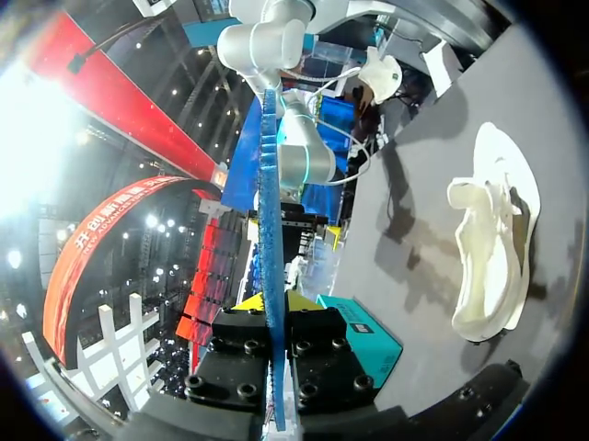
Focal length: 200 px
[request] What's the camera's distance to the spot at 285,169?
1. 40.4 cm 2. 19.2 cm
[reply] 1. 40.4 cm
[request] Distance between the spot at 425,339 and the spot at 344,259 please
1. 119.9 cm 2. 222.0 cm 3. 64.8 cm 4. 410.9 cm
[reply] 3. 64.8 cm
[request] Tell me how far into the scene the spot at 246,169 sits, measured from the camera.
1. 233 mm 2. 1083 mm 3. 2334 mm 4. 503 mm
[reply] 3. 2334 mm
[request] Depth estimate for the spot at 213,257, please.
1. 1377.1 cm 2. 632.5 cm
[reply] 2. 632.5 cm
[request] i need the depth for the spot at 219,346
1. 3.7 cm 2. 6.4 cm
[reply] 2. 6.4 cm
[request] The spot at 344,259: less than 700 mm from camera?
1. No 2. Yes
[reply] 1. No
